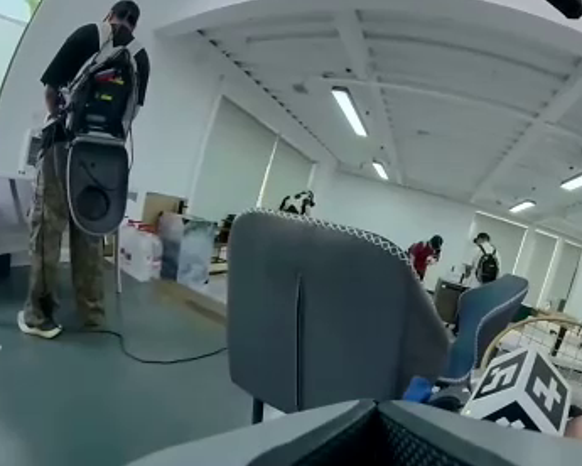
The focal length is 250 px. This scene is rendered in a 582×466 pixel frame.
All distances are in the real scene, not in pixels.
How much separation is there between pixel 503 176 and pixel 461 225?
49.65 inches

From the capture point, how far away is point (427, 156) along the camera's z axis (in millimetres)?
4158

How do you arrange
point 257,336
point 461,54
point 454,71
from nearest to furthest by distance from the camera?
point 257,336
point 461,54
point 454,71

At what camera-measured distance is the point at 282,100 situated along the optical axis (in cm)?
414.3

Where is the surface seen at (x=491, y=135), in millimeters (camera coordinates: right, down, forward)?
(2473, -1402, 2603)

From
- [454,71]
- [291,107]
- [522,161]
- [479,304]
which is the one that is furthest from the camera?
[291,107]

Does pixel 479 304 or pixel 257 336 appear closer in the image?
pixel 257 336

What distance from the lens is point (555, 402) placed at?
3.97 inches

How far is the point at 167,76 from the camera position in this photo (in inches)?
108.32

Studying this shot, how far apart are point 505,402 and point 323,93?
3960 millimetres

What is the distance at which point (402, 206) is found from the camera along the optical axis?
493.1 centimetres

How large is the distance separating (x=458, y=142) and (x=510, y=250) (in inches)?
107.41

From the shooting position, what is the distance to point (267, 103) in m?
4.213

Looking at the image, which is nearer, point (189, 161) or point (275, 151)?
point (189, 161)

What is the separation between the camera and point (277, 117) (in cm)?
455.1

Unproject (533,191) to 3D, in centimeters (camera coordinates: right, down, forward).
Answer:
(435.1, -99.7, 337.1)

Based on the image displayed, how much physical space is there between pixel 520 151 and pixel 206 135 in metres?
4.104

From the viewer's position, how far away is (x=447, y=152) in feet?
12.065

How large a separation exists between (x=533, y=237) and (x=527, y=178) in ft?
5.349

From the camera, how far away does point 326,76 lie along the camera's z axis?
3008 mm

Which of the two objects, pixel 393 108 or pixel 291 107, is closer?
pixel 393 108

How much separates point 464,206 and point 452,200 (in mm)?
283

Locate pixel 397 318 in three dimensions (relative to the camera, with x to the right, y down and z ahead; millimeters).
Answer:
(123, 101, 272)
